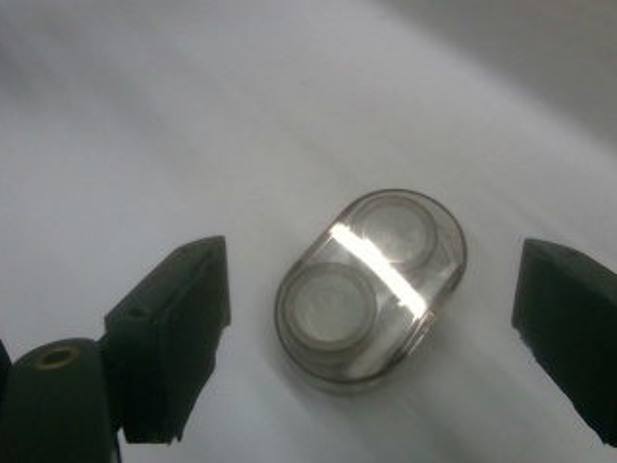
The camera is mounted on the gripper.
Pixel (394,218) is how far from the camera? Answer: Approx. 12.6 centimetres.
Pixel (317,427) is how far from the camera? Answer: Approx. 11.9 centimetres.
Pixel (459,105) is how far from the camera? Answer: Approx. 16.6 centimetres.
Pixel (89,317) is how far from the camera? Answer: Approx. 14.1 centimetres.
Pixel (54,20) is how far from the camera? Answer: Approx. 21.4 centimetres.
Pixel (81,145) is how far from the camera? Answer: Approx. 17.5 centimetres.
